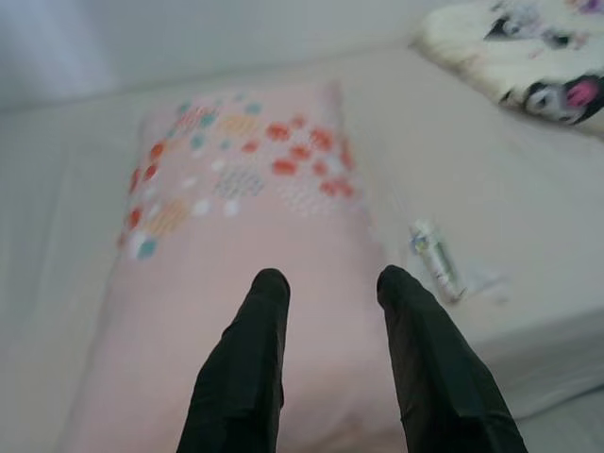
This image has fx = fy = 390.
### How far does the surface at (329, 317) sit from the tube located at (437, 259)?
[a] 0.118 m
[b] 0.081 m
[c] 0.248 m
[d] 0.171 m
c

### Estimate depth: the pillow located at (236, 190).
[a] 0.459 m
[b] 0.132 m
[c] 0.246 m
a

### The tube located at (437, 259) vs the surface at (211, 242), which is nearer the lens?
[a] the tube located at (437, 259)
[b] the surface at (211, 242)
b

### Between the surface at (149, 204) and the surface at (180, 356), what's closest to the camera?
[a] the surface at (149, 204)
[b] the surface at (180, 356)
b

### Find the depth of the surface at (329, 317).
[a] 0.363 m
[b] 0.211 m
a

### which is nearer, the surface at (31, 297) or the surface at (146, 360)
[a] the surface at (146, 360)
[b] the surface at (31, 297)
a

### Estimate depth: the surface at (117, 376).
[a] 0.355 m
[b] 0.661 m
a

